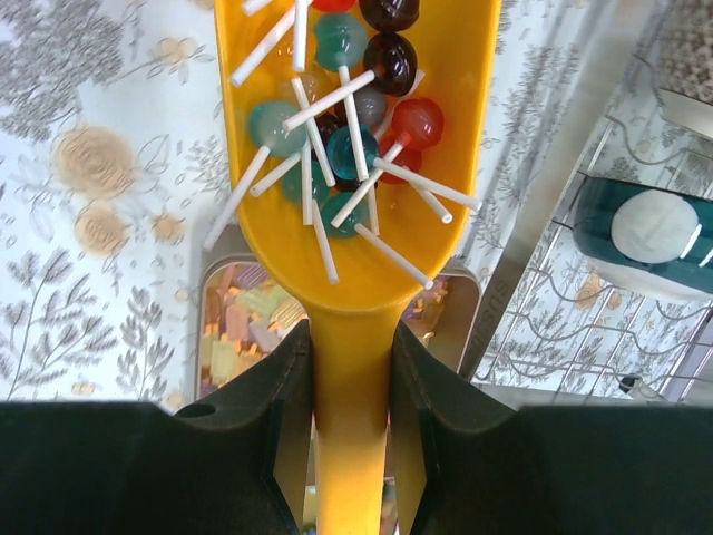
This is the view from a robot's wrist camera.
How do the lollipops at (354, 149) and pixel (647, 198) compare, which is closer to the camera?
Answer:
the lollipops at (354, 149)
how far away is pixel (178, 314) from pixel (531, 366)
I need it in cm.
Answer:
32.7 centimeters
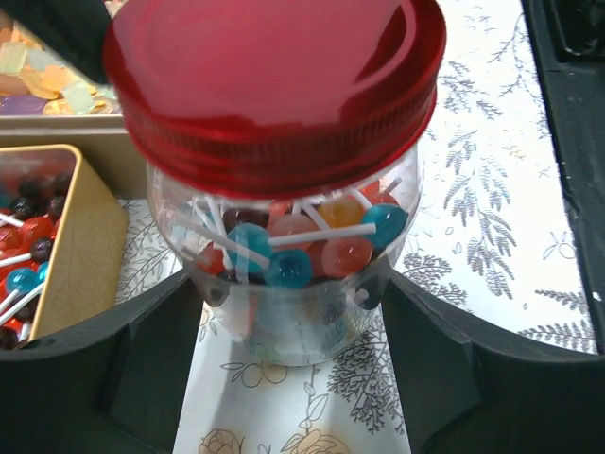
how far away is pixel (578, 161) from the red lid at (275, 85)
I need it in cm.
Answer:
23.4 centimeters
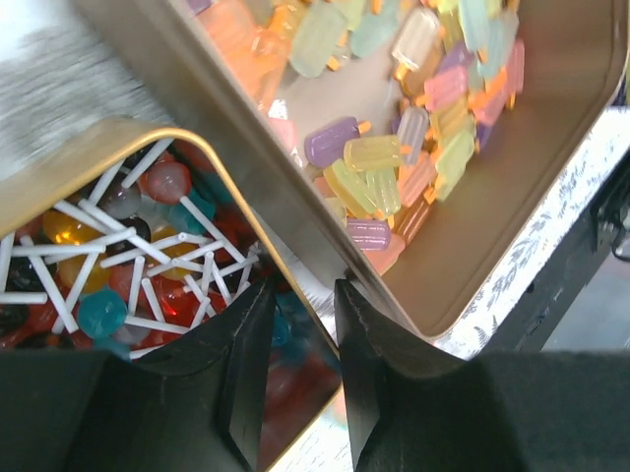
how far away is pixel (470, 235) from pixel (71, 130)
I need it in cm.
Answer:
16.7 centimeters
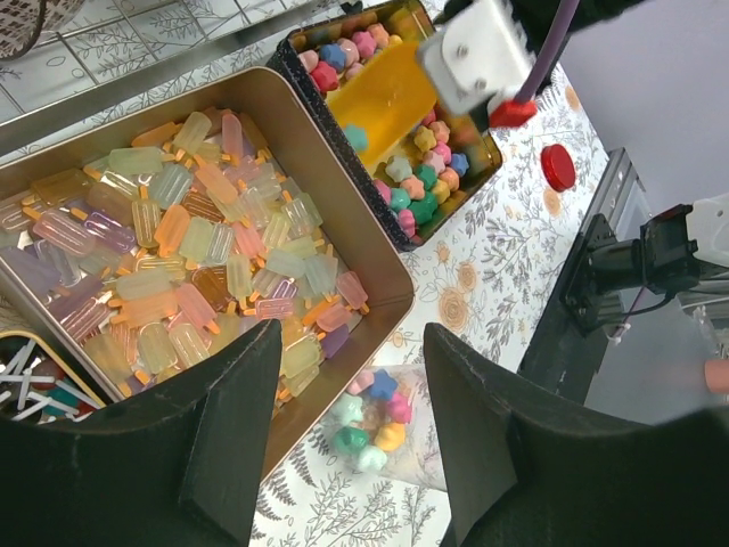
how far away is pixel (317, 486) from the tin at (336, 171)
I need it in cm.
Answer:
21.0 centimeters
